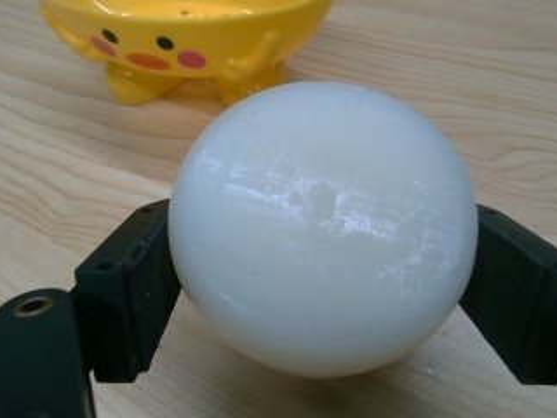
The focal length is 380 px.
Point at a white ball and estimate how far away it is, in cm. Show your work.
Position in the image: (324, 208)
Edge pixels: (169, 229), (476, 229)
Apparent span = 476 - 169 = 307 px
Physical span: about 6.0 cm
Distance from the camera = focal length * physical span / apparent span = 380 * 6.0 / 307 = 7.4 cm
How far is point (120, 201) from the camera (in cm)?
15.5
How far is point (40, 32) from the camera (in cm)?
21.4
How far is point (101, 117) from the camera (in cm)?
17.9
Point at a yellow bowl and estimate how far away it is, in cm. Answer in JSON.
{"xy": [166, 40], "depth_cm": 12.7}
